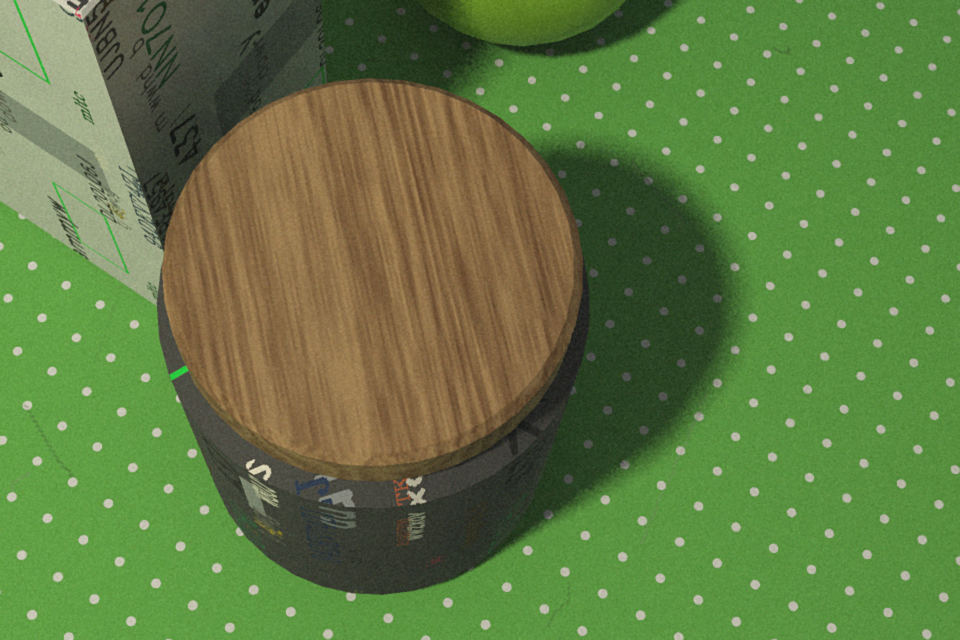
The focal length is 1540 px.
<question>How much farther from the camera is the surface at [726, 521] than the jar at [374, 329] (cm)? Digits only.</question>
<answer>10.9</answer>
<question>How much farther from the camera is the surface at [365, 579] than the surface at [470, 121] (cm)? Digits only.</question>
<answer>5.7</answer>
<question>Where along the depth axis is the surface at [493, 94], counting from the camera (cm)? Digits only.</question>
<answer>44.1</answer>
<question>depth from camera for the surface at [373, 93]
Report lengths in cm. Digits only.</question>
<answer>30.8</answer>
